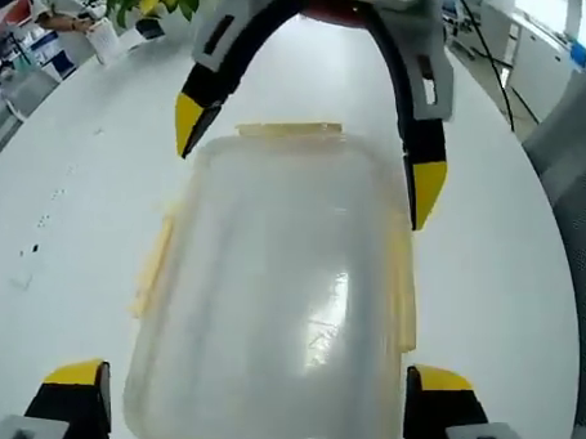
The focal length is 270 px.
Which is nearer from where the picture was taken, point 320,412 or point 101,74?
point 320,412

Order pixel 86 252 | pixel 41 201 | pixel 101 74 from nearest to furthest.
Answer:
1. pixel 86 252
2. pixel 41 201
3. pixel 101 74

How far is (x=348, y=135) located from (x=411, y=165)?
13.5cm

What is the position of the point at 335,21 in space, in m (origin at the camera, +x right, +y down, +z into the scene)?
(0.028, -0.116, 0.128)

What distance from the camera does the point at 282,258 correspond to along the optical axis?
187 mm

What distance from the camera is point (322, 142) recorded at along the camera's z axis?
0.831ft

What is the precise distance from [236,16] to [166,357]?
0.697 ft

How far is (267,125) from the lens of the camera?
27.6 centimetres

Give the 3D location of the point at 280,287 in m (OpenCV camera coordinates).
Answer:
(-0.008, 0.044, 0.174)

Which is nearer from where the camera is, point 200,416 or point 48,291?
point 200,416

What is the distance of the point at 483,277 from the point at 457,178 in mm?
98

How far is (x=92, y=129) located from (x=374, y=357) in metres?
0.486

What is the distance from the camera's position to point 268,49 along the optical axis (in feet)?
1.332

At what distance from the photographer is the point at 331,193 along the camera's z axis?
218mm

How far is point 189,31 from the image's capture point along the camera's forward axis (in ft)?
1.620

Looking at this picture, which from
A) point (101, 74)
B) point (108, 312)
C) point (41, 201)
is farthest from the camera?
point (101, 74)

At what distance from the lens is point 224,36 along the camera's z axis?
0.395ft

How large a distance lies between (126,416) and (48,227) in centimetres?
25.3

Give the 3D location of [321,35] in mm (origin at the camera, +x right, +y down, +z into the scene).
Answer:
(64, -354, 437)

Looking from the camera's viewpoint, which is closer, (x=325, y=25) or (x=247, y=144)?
(x=247, y=144)

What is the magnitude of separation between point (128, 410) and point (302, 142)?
271 mm

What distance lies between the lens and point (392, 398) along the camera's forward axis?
0.130 m

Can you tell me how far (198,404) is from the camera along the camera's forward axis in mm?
130
